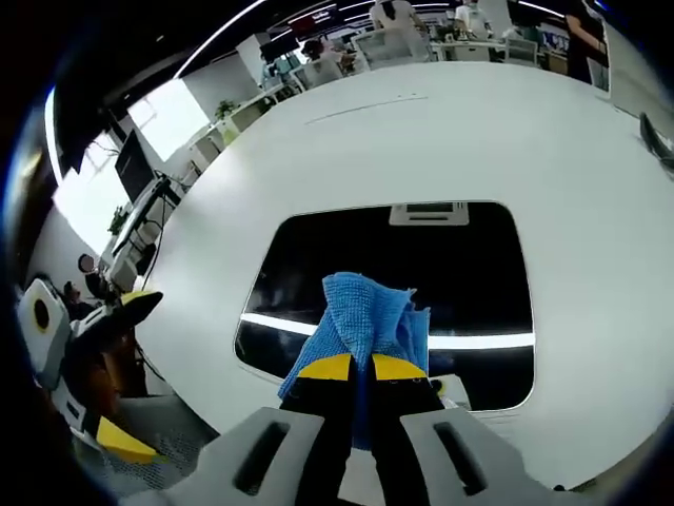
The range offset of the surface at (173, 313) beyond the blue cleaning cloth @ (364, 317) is 135 mm.
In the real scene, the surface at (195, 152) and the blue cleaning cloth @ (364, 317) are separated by 4815 mm, point to point.
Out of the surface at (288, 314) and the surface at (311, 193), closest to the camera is the surface at (288, 314).
